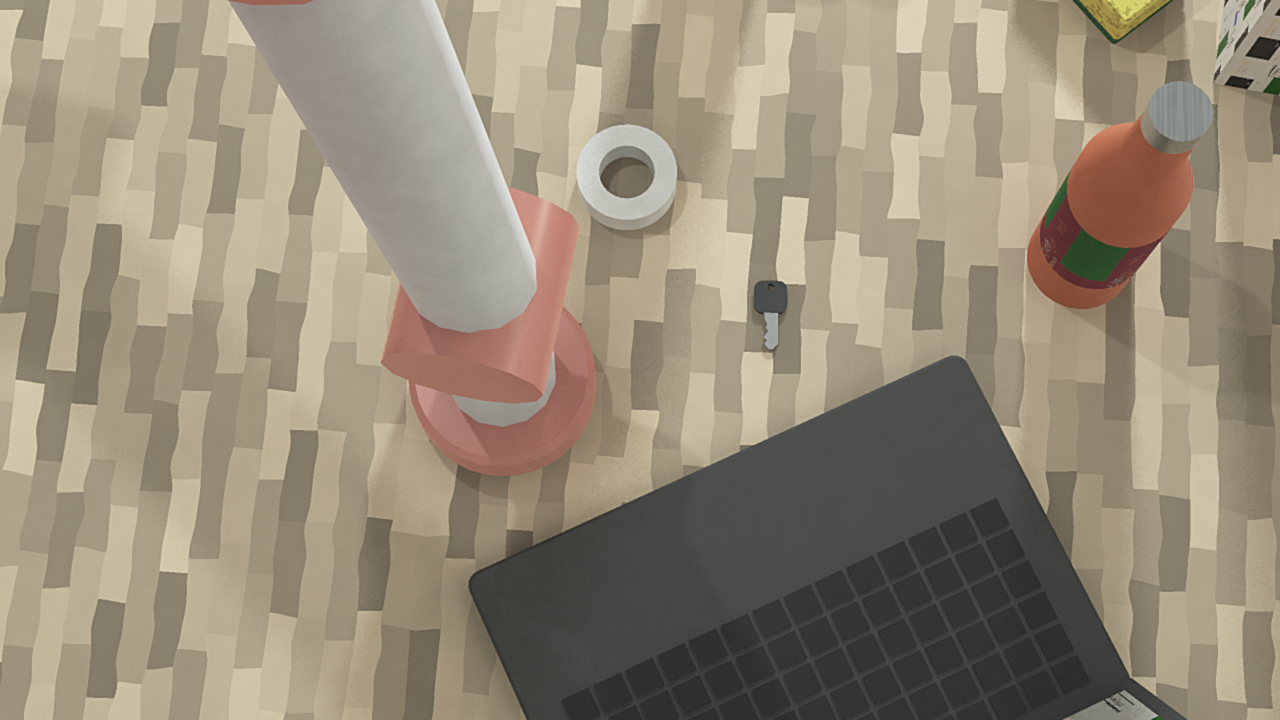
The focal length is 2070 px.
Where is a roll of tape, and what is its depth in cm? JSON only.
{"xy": [621, 147], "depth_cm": 119.1}
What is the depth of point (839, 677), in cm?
111.9
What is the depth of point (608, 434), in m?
1.166
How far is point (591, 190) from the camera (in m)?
1.182
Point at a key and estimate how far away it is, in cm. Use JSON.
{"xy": [770, 307], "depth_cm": 118.1}
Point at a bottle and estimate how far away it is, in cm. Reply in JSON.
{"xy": [1119, 200], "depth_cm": 103.5}
